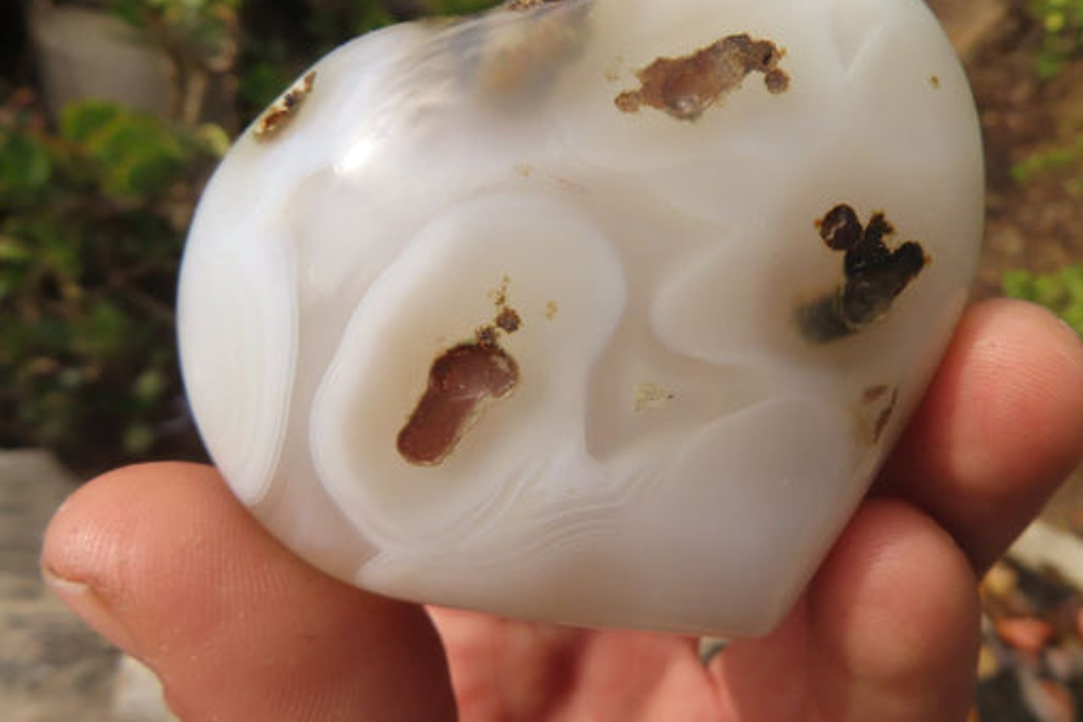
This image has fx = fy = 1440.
Q: the white agate stone at (595, 282) how wide
(Unit: cm) Just the number.
A: 7.4
Q: What's the z-distance of the white agate stone at (595, 282) from the camera in cm? Just the number.
A: 12.5
